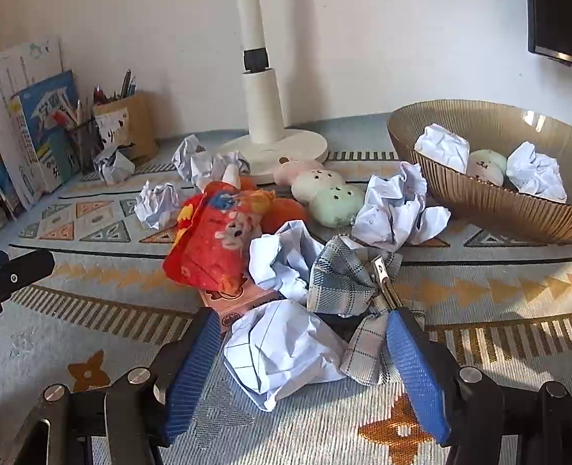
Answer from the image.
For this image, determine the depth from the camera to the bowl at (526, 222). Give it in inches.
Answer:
Somewhere near 6.3 in.
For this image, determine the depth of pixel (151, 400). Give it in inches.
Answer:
Somewhere near 2.7 in.
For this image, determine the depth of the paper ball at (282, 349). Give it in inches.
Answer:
Somewhere near 5.8 in.
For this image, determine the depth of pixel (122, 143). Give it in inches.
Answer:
Somewhere near 17.7 in.
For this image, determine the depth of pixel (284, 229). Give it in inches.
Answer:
Somewhere near 7.5 in.
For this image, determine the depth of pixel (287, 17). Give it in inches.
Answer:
Somewhere near 14.8 in.
